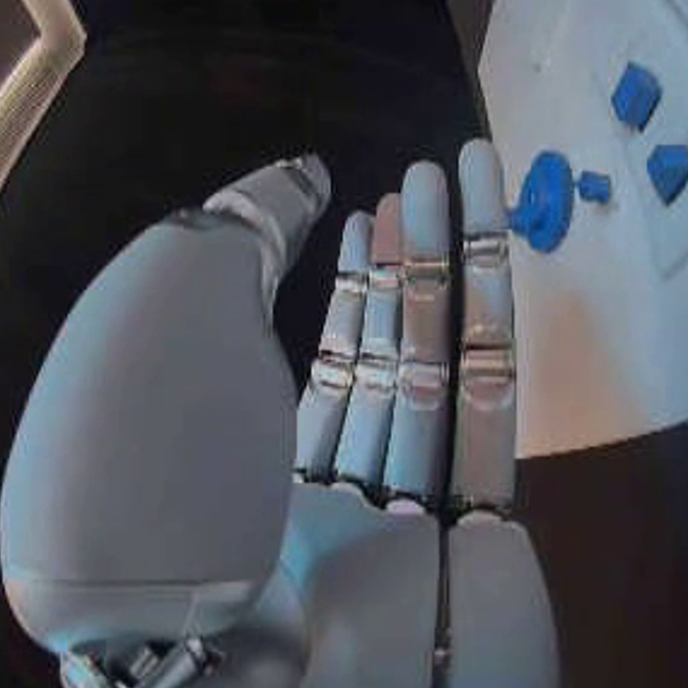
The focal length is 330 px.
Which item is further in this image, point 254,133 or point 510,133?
point 254,133

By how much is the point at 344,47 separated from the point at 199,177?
0.550m

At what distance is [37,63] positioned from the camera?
0.732 metres

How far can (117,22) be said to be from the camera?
2.924 ft

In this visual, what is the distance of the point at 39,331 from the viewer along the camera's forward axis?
2.078ft

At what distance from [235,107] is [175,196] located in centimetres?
27.9

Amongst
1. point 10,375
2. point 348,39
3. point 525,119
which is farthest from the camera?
point 348,39

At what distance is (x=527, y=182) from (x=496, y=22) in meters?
0.203

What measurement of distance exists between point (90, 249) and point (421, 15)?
3.894 ft

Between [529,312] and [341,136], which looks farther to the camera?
[341,136]

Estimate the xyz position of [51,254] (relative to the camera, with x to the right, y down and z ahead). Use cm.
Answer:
(-85.0, -19.1, 68.0)

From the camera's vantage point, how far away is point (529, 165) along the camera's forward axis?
25.9 centimetres

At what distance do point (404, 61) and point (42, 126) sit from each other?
55.29 inches

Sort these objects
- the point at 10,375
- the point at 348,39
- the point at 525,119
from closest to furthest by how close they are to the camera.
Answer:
1. the point at 525,119
2. the point at 10,375
3. the point at 348,39

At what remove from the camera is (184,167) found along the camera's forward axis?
0.734m

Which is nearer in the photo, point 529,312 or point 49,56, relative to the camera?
point 529,312

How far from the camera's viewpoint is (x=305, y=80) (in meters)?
0.795

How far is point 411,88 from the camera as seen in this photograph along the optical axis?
786 millimetres

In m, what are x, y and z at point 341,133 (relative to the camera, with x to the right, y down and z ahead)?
(0.008, -0.419, 0.753)

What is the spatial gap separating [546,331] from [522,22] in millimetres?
227

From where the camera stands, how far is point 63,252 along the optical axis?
68.2 centimetres

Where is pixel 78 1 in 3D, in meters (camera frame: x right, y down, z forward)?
(-1.109, -1.213, 0.762)

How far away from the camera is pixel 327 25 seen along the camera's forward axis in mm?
841
